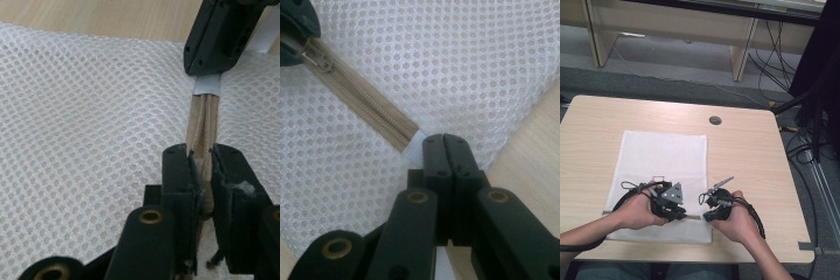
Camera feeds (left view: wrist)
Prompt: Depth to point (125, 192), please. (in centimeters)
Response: 13.4

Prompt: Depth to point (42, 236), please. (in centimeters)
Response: 13.1

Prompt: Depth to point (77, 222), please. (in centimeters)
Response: 13.1

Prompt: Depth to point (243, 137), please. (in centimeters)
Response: 13.2

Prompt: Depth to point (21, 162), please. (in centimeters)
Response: 14.7

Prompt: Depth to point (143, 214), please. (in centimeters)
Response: 6.9

